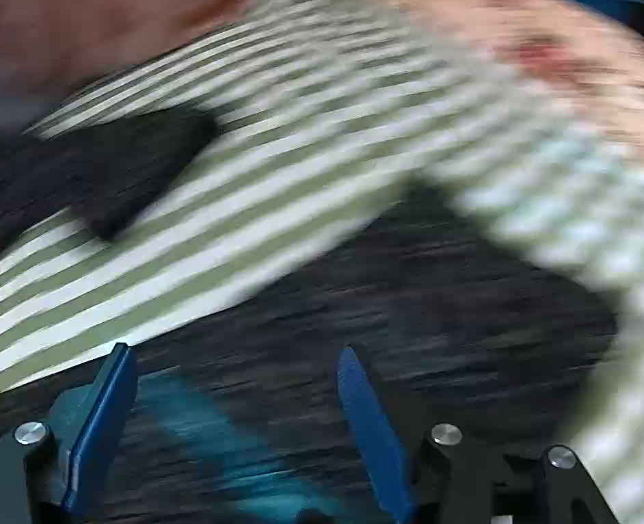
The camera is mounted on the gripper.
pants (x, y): column 405, row 310
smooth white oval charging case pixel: Smooth white oval charging case not found.
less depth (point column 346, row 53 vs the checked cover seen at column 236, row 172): The checked cover seen at column 236, row 172.
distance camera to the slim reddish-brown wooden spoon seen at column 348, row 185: Slim reddish-brown wooden spoon not found.
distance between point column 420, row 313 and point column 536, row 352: 62mm.
